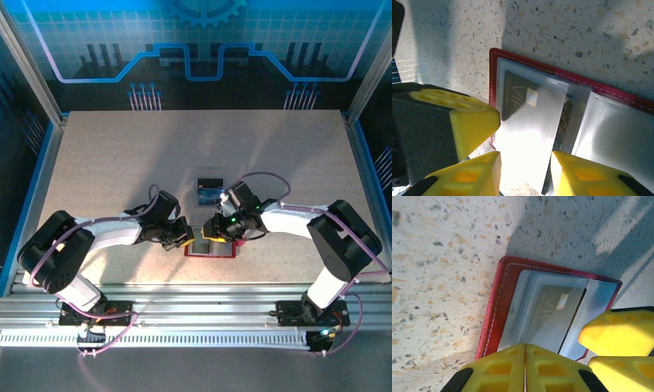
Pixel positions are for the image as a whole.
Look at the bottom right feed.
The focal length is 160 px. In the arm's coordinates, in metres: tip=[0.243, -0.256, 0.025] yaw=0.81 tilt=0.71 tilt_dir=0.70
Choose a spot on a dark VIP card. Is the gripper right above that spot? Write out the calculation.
Dark VIP card: pixel (555, 310)
Going straight down, the gripper lands at: (509, 337)
Error right in the picture ≈ 0.031 m
Error up in the picture ≈ 0.013 m
Picture right, in the arm's axes = (cos(yaw), sin(yaw)) = (cos(0.81), sin(0.81)) = (0.689, 0.724)
Picture up, in the arm's axes = (-sin(yaw), cos(yaw)) = (-0.724, 0.689)
Move = error right × picture right + error up × picture up = 0.031 × (0.689, 0.724) + 0.013 × (-0.724, 0.689) = (0.012, 0.031) m
New position = tip + move = (0.243, -0.256) + (0.012, 0.031) = (0.255, -0.225) m
Distance to move = √(0.012² + 0.031²) = 0.033 m
Lined up (within 0.02 m)? 0.033 ≥ 0.02, so no
